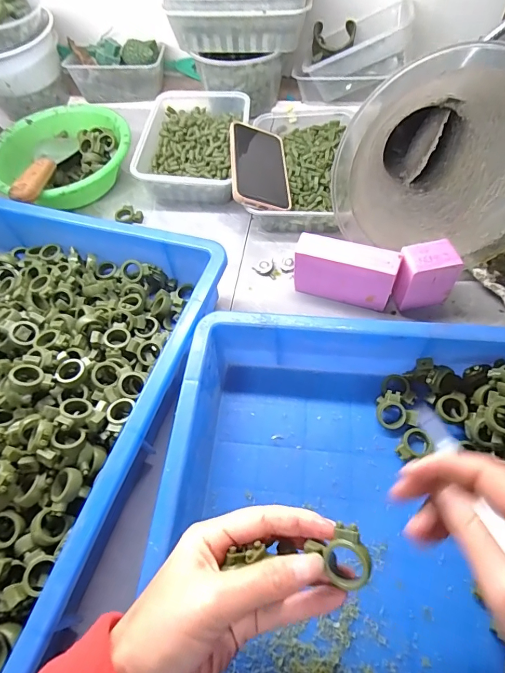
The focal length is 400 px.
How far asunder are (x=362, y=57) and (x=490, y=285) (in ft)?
1.37

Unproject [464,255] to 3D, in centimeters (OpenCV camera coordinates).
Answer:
(24.2, -9.2, 45.5)

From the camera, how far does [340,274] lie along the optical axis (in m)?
0.44

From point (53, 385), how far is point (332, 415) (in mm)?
264

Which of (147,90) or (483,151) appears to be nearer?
(483,151)

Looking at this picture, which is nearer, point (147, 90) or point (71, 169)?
point (71, 169)

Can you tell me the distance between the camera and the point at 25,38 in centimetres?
60.8

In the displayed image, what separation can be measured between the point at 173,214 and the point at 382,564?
0.50 m

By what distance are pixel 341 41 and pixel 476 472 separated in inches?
28.19

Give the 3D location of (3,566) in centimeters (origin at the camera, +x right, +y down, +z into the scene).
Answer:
(-18.3, 16.9, 29.4)

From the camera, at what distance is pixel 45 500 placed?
0.32 meters

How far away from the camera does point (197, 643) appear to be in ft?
0.67

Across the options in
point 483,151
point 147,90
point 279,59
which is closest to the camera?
point 483,151

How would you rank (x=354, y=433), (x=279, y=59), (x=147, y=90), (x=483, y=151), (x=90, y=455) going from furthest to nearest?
(x=147, y=90), (x=279, y=59), (x=483, y=151), (x=354, y=433), (x=90, y=455)

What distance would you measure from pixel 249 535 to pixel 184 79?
2.694 ft

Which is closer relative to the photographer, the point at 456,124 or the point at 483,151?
the point at 483,151

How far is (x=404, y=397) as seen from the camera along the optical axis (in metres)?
0.39

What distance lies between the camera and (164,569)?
239 mm

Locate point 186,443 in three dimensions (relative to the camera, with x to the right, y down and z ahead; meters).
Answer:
(-0.053, 0.086, 0.320)

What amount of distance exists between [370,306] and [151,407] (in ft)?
0.88

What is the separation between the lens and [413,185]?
1.690 ft

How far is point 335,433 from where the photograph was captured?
0.39 meters

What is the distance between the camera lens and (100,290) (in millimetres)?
451
